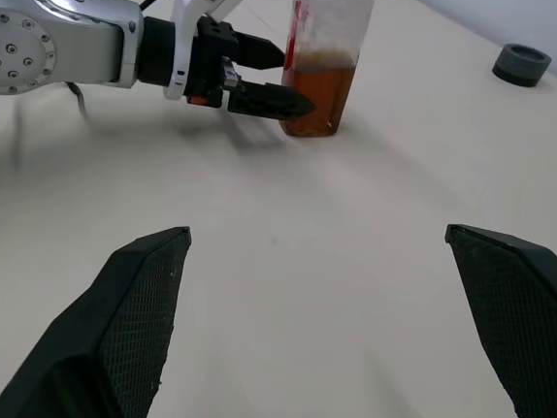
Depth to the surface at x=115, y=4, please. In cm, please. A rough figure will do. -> 27 cm.
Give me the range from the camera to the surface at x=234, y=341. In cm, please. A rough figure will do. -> 20 cm.
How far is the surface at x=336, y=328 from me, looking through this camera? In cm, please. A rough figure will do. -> 22 cm.
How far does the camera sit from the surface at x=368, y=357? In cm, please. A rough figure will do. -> 21 cm.
